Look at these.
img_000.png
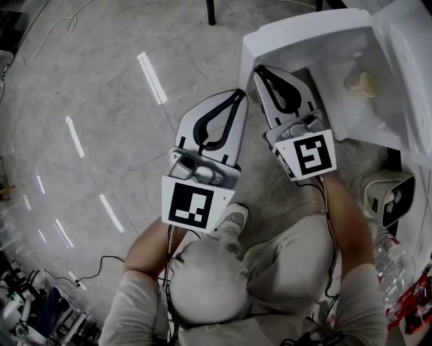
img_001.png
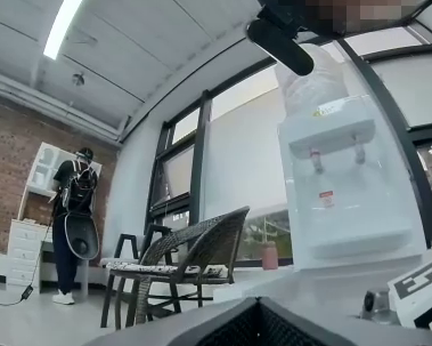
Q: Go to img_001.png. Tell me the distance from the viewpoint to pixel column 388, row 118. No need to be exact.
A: 74 cm
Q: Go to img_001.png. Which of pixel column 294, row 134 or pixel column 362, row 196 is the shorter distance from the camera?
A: pixel column 362, row 196
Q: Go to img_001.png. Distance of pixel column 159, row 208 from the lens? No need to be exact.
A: 199 cm
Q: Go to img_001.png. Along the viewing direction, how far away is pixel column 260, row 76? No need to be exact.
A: 184 cm
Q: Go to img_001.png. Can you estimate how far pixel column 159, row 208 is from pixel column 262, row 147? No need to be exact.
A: 133 cm
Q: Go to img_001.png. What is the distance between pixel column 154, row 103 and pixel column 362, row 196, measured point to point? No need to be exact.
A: 277 cm
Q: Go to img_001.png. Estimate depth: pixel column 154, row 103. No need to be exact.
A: 255 cm
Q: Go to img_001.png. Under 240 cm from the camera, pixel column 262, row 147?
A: yes
